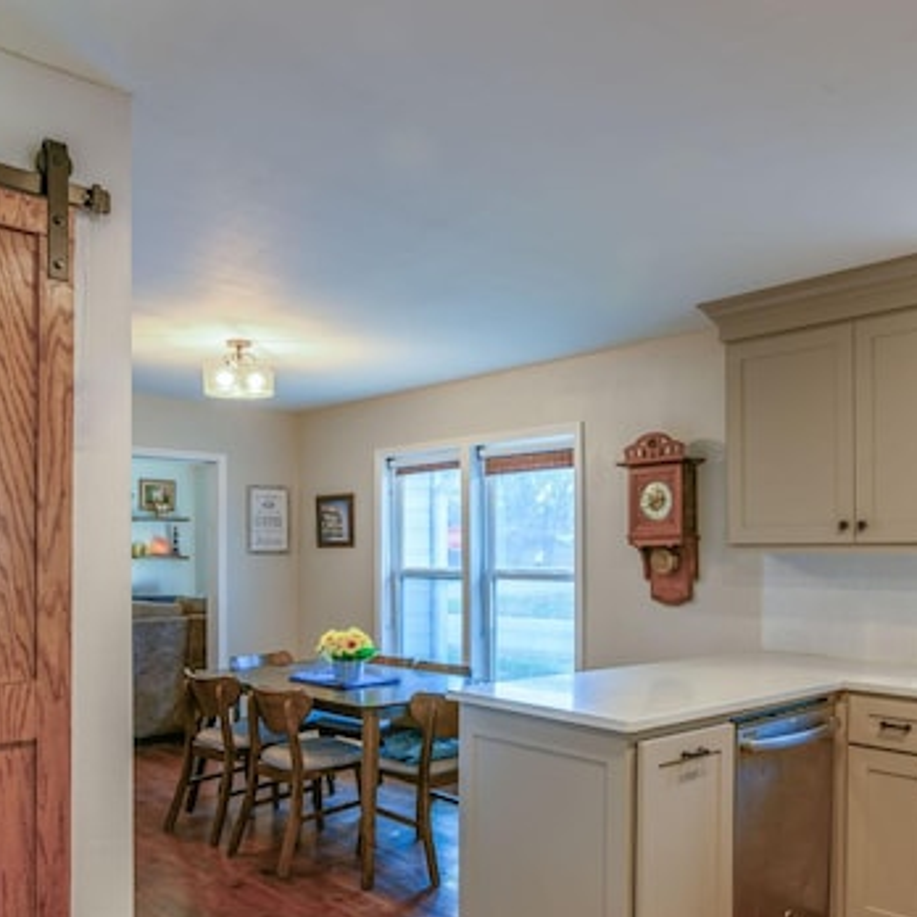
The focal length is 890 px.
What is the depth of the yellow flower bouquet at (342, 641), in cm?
406.2
